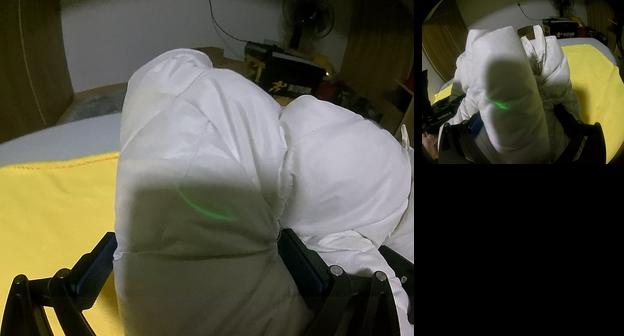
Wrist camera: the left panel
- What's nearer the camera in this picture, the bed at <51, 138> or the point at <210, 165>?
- Between the point at <210, 165> and the bed at <51, 138>, the nearer to the camera turns out to be the point at <210, 165>.
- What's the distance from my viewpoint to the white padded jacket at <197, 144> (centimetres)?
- From the viewpoint of this photo, the white padded jacket at <197, 144> is 11.3 centimetres away.
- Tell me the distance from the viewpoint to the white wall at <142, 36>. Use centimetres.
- In camera coordinates, the white wall at <142, 36> has a depth of 105.9 centimetres.
